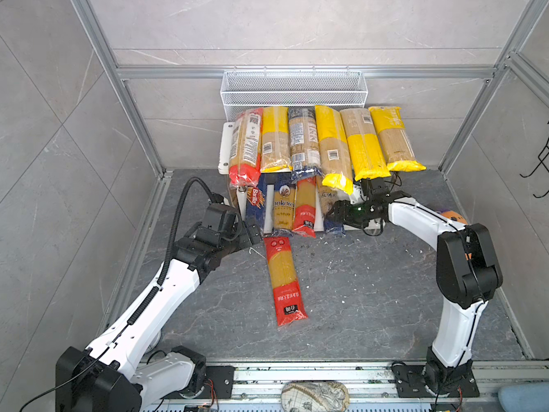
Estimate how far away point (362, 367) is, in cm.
78.5
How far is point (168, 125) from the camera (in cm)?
110.9
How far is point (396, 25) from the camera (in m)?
0.844
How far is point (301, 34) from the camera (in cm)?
86.1
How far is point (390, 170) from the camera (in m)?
0.722
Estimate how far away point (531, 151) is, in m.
0.833
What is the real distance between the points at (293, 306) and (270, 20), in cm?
80.4
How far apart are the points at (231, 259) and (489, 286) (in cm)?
70.3
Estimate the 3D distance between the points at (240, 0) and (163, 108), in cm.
45.6
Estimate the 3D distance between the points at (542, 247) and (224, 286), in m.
0.902
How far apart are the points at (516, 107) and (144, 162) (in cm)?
129.3
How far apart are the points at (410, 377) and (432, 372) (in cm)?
11.5
